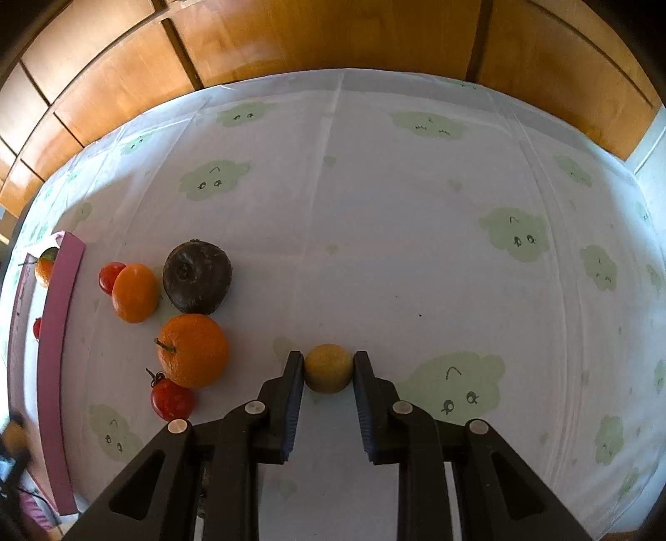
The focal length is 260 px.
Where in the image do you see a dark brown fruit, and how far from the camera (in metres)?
(197,277), 0.126 metres

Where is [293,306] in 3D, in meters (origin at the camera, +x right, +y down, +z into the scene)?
(-0.019, 0.009, 0.139)

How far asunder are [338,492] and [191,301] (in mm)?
130

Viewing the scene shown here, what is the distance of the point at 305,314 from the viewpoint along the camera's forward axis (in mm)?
137

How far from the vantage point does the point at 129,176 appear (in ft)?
0.66

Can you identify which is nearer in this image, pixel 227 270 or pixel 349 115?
pixel 227 270

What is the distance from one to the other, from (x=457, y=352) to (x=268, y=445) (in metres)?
0.11

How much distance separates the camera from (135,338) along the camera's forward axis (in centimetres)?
14.0

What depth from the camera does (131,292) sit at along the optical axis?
0.12m

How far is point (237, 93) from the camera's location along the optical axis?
225mm

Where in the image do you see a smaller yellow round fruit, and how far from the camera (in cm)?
[328, 367], 11.1 cm

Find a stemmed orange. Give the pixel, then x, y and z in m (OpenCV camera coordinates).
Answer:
[192,351], at (-0.063, 0.028, 0.105)

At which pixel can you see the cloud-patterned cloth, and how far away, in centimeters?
[375, 233], 14.9 centimeters

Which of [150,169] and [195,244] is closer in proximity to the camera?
[195,244]

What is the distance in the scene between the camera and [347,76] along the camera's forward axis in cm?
21.4

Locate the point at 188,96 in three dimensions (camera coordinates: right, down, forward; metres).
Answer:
(-0.199, -0.277, 0.245)

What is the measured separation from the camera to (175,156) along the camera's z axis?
197mm

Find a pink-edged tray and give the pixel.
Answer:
(58, 333)

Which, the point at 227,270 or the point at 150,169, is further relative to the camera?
the point at 150,169

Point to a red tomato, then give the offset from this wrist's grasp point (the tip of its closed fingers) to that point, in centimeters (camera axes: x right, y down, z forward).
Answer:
(172, 398), offset (-8.4, 2.1, -2.1)

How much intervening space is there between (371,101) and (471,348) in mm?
228

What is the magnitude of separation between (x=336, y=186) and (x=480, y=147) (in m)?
0.14

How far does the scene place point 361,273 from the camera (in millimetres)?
142
